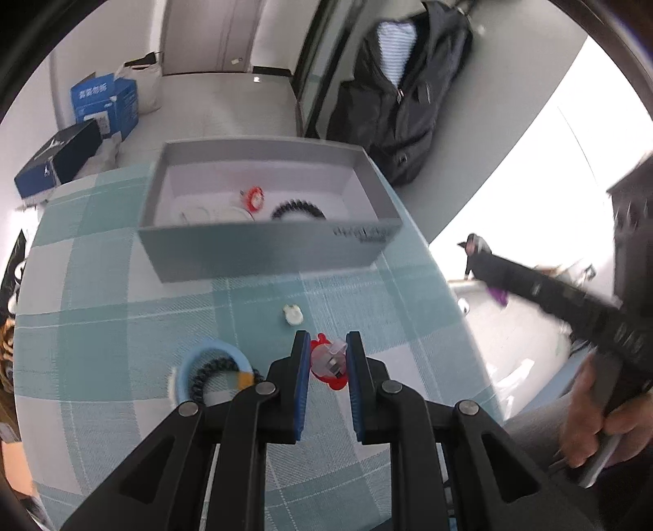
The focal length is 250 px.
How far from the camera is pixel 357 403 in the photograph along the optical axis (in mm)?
79

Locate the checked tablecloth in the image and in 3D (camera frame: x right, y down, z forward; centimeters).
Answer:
(123, 319), at (-14.9, 3.0, 13.8)

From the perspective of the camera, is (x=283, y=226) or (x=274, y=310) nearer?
(x=283, y=226)

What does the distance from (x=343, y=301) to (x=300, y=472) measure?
136 millimetres

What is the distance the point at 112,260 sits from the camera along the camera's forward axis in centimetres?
15.3

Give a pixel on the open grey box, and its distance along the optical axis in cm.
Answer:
(261, 249), 16.3 cm

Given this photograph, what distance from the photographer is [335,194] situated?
261 millimetres

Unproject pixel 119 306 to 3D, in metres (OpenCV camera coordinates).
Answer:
(-0.155, 0.021, 0.141)

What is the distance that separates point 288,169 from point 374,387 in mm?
203

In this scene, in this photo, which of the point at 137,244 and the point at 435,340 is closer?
the point at 137,244

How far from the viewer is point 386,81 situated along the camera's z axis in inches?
11.69

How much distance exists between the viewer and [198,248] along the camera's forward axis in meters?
0.142

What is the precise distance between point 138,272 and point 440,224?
0.478 m

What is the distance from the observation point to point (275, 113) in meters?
1.211

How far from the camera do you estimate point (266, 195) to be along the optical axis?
231mm

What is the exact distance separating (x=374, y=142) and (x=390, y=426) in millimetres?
467

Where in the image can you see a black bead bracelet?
[204,378]

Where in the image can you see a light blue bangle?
(212, 347)

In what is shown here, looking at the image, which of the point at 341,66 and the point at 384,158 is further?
the point at 341,66

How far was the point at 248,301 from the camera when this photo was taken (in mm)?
180

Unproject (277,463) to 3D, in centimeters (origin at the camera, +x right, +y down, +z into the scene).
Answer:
(-3.1, 12.0, 12.9)
